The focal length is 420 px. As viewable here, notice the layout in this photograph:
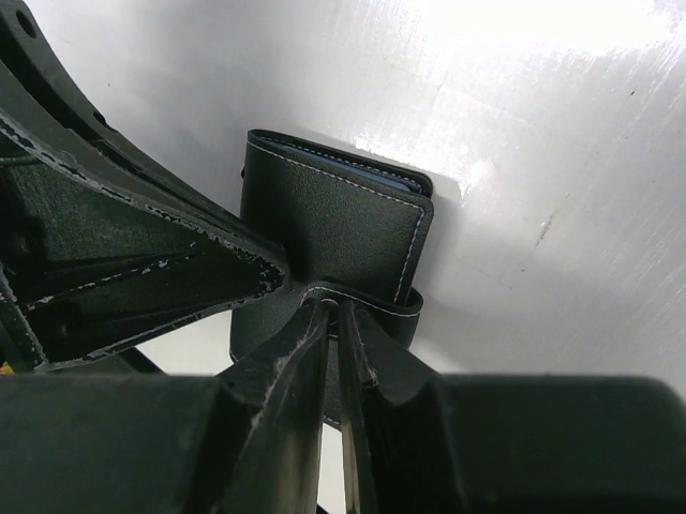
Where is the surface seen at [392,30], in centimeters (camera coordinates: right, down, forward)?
(1.7, -7.2, 13.4)

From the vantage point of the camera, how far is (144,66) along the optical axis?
7.61 inches

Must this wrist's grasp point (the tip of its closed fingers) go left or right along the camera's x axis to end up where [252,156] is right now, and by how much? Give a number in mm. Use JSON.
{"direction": "left", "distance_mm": 31}

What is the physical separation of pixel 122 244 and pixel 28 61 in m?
0.057

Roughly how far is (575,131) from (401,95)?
5.4 centimetres

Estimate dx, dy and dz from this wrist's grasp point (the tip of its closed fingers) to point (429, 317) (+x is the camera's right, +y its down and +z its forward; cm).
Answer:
(3.6, 0.6, 1.0)

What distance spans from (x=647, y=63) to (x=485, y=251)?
66mm

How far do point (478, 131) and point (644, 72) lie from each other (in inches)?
1.70

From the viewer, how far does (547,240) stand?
0.130 m

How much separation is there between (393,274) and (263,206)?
0.057 meters

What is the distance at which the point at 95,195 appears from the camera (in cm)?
11.9

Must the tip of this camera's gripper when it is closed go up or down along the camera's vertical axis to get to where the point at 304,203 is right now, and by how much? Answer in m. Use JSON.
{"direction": "up", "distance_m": 0.037}

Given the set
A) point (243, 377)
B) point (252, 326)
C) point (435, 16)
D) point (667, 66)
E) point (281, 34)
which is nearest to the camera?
point (243, 377)

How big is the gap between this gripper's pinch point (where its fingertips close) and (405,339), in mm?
30

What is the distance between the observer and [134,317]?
0.450ft

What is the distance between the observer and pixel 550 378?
3.3 cm

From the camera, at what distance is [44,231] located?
0.393 feet

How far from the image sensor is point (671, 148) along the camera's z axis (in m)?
0.108

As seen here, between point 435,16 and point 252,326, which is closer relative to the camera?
point 435,16

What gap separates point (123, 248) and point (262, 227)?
5.2 centimetres

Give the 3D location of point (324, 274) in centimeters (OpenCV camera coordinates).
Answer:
(-0.6, 0.8, 15.8)

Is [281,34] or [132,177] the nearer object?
[132,177]

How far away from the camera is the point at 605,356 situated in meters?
0.132

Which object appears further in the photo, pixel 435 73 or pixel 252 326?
pixel 252 326

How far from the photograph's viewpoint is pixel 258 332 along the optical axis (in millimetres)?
186

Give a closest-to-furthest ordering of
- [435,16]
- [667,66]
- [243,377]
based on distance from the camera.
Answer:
1. [243,377]
2. [667,66]
3. [435,16]

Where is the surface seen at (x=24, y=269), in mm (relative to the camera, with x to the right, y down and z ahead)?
(-89, 4, 117)
